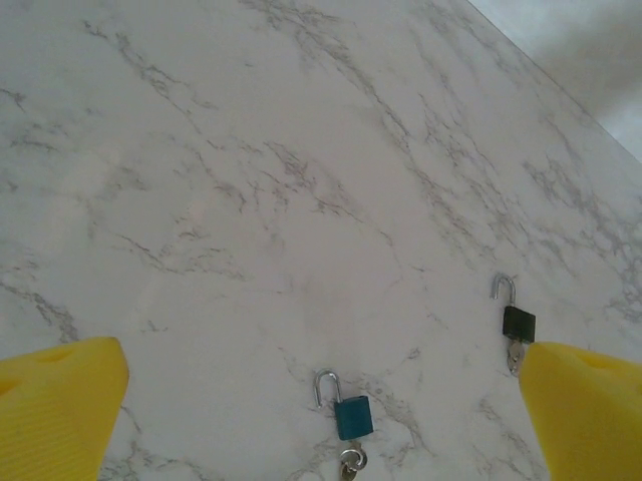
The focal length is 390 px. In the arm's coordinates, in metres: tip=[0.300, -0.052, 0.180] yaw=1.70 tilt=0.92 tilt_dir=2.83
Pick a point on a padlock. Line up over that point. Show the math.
Padlock: pixel (518, 328)
Where the gripper would land: (188, 354)
Error right in the image ≈ 0.293 m
Error up in the image ≈ 0.027 m
Image right, in the arm's axes = (cos(yaw), sin(yaw)) = (cos(1.70), sin(1.70)) = (-0.129, 0.992)
Image up, in the arm's axes = (-sin(yaw), cos(yaw)) = (-0.992, -0.129)
Move = error right × image right + error up × image up = 0.293 × (-0.129, 0.992) + 0.027 × (-0.992, -0.129) = (-0.065, 0.287) m
Target = tip + move = (0.300, -0.052) + (-0.065, 0.287) = (0.235, 0.235) m
Length of the move = √((-0.065)² + 0.287²) = 0.294 m
Lined up to begin with (within 0.02 m)? 0.294 ≥ 0.02, so no
